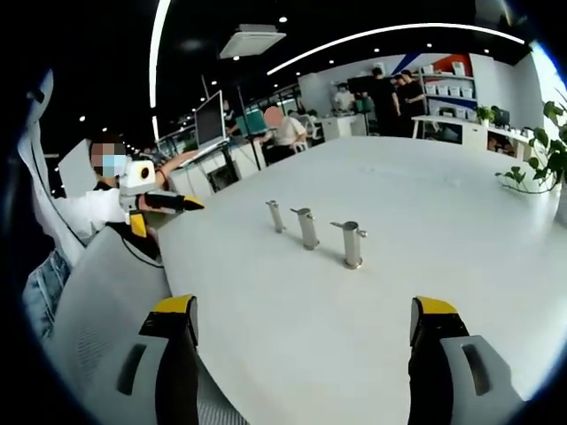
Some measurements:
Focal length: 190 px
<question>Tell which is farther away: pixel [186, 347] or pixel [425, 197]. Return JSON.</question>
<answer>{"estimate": "pixel [425, 197]"}</answer>
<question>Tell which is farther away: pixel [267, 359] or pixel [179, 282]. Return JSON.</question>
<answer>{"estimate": "pixel [179, 282]"}</answer>
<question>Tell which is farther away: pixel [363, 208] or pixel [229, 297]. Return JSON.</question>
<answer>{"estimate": "pixel [363, 208]"}</answer>
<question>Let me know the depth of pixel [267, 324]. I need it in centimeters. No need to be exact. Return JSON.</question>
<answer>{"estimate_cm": 19}</answer>
